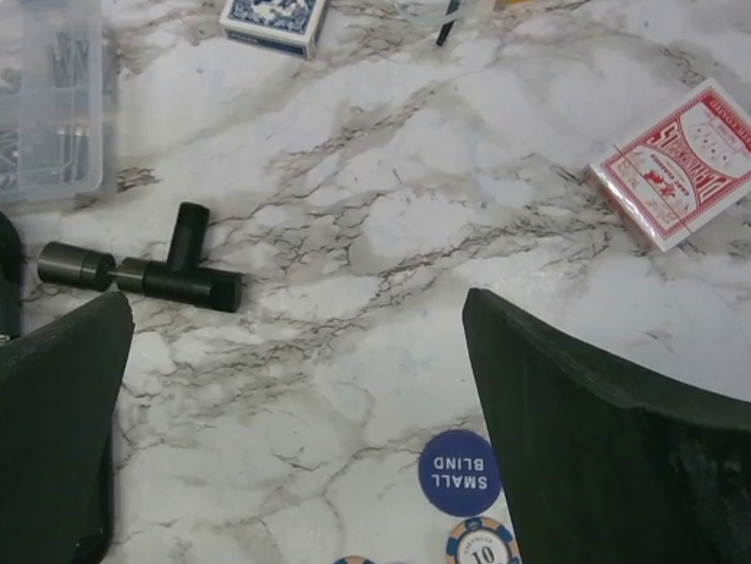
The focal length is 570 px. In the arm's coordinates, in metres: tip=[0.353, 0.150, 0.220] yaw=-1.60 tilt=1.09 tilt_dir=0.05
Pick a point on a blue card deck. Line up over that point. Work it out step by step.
Blue card deck: at (276, 10)
Spot straight below the gripper: (359, 333)
Offset right in the picture ≈ -0.049 m
Offset up in the picture ≈ 0.209 m
Picture right, in the arm's axes = (cos(yaw), sin(yaw)) = (cos(-1.60), sin(-1.60)) = (-0.029, -1.000)
Picture up, in the arm's axes = (-sin(yaw), cos(yaw)) = (1.000, -0.029)
Move = offset right · picture right + offset up · picture up = -0.049 · (-0.029, -1.000) + 0.209 · (1.000, -0.029) = (0.210, 0.043) m
New position = tip + move = (0.353, 0.150) + (0.210, 0.043) = (0.563, 0.193) m
Distance to move = √(0.210² + 0.043²) = 0.214 m
Lined up before moving (within 0.02 m)? 0.214 ≥ 0.02, so no
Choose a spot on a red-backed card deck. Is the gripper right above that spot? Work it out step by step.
Red-backed card deck: at (688, 166)
Spot straight below the gripper: (359, 333)
Offset right in the picture ≈ 0.192 m
Offset up in the picture ≈ 0.091 m
Picture right, in the arm's axes = (cos(yaw), sin(yaw)) = (cos(-1.60), sin(-1.60)) = (-0.029, -1.000)
Picture up, in the arm's axes = (-sin(yaw), cos(yaw)) = (1.000, -0.029)
Move = offset right · picture right + offset up · picture up = 0.192 · (-0.029, -1.000) + 0.091 · (1.000, -0.029) = (0.085, -0.195) m
New position = tip + move = (0.353, 0.150) + (0.085, -0.195) = (0.438, -0.045) m
Distance to move = √(0.085² + (-0.195)²) = 0.213 m
Lined up (within 0.02 m)? 0.213 ≥ 0.02, so no
